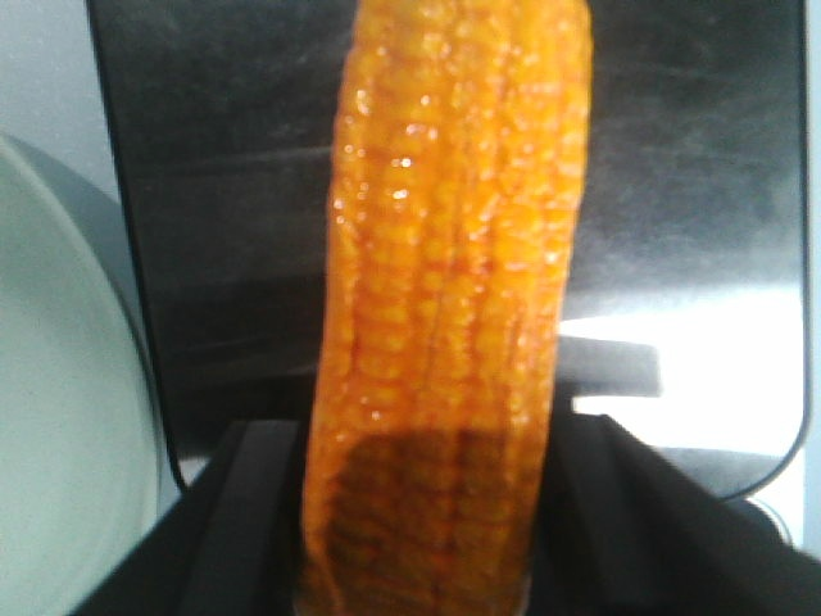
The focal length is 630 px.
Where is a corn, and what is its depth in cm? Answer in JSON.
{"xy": [459, 137], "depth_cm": 8.9}
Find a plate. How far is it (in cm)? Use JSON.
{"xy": [78, 422], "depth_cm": 16.9}
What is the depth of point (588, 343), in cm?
13.2
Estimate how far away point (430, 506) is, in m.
0.09
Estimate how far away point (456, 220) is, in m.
0.09
